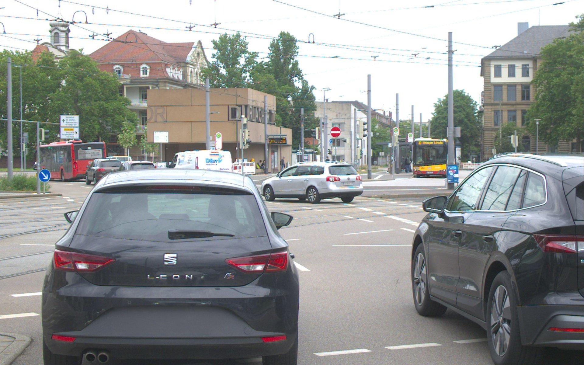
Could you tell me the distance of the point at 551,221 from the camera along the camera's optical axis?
23.6 feet

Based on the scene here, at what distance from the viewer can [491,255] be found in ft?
26.5

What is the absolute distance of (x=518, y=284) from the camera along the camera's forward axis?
7592mm

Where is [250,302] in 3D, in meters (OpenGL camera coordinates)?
(-0.24, -0.75, -6.32)

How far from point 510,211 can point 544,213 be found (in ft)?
4.08

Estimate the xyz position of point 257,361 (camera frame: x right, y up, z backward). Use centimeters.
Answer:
(-20, -111, -637)

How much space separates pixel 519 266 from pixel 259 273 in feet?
6.68

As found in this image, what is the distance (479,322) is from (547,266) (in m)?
1.76

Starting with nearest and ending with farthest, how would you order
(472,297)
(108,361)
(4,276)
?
(108,361) → (472,297) → (4,276)

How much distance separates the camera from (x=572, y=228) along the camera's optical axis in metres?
6.81

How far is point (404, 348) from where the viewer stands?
867 cm

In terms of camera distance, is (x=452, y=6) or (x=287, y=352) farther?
(x=452, y=6)

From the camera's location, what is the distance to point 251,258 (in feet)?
20.9

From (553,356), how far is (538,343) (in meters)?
0.26

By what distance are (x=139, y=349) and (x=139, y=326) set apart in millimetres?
139

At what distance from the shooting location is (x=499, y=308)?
7.85 m

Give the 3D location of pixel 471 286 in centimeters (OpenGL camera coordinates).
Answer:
(152, -89, -874)

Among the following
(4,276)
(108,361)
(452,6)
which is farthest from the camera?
(452,6)

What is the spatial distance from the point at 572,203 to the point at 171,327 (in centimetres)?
277

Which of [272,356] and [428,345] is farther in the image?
[428,345]

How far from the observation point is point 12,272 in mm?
14591

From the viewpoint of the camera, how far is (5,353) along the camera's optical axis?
789 cm
